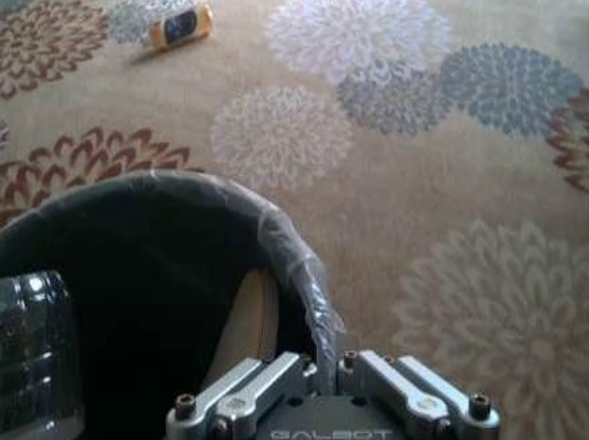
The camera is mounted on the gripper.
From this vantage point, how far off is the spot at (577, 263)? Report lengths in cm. 75.9 cm.
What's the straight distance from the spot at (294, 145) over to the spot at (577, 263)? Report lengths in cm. 57.1 cm.
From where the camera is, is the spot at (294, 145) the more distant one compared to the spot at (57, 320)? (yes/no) Yes.
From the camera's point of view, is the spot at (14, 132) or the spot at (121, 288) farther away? The spot at (14, 132).
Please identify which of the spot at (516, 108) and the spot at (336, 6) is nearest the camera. The spot at (516, 108).
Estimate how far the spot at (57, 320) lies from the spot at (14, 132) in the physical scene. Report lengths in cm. 104.6 cm.
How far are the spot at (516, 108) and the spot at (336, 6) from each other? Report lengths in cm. 66.6 cm.
